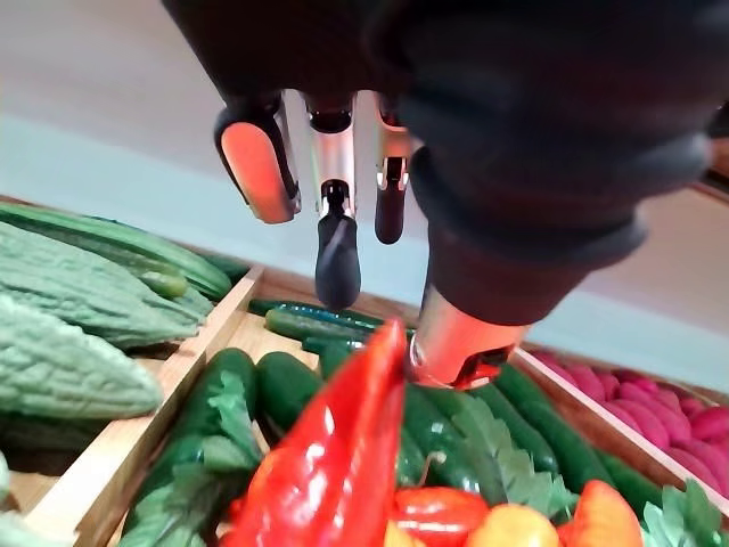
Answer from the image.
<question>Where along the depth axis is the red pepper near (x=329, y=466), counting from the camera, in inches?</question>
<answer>Approximately 4.5 in.</answer>
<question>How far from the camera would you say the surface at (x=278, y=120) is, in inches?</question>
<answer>4.0 in.</answer>
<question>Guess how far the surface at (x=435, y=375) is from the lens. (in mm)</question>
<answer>Close to 106 mm.</answer>
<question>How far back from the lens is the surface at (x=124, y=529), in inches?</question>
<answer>The depth is 5.5 in.</answer>
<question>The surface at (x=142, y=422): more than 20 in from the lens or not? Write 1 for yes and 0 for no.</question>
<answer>0</answer>
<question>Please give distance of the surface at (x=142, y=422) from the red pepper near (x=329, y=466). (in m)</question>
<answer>0.117 m or so.</answer>
